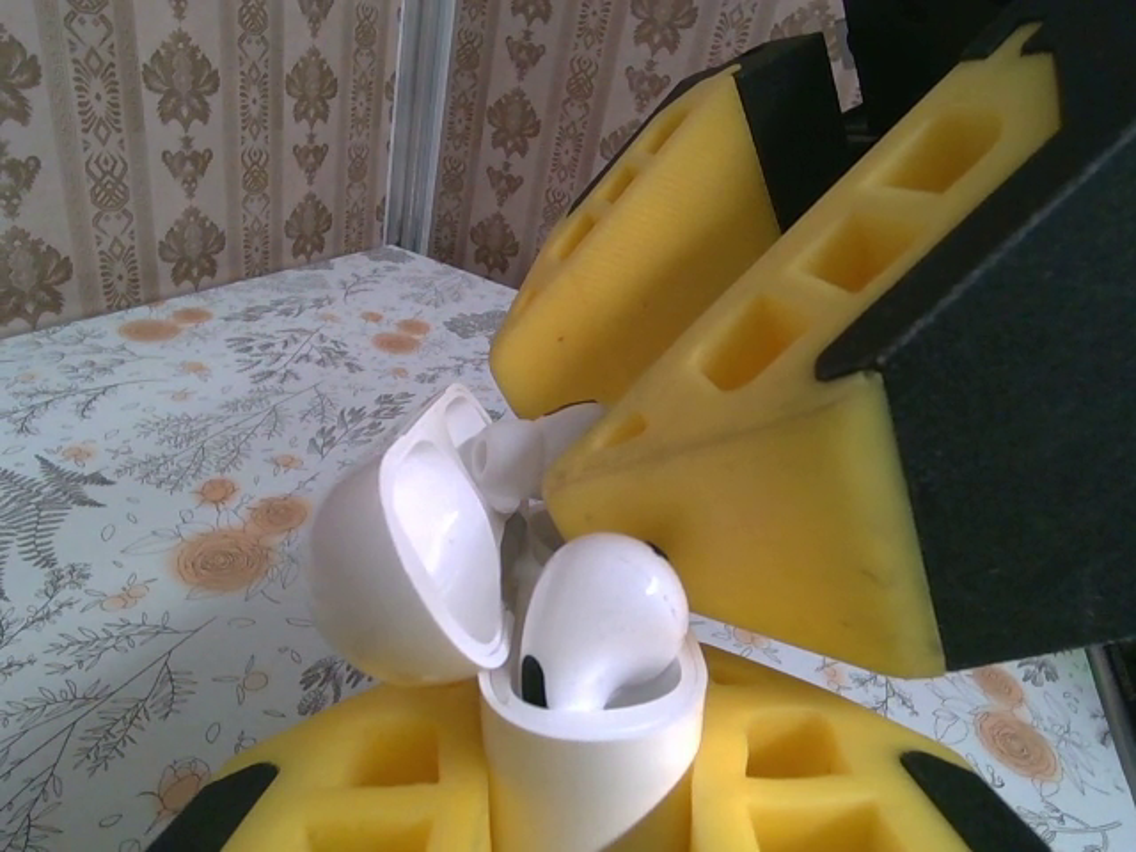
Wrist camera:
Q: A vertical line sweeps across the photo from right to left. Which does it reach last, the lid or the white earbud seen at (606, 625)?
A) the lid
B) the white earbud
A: A
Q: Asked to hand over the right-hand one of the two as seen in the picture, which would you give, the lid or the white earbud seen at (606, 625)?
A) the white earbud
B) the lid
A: A
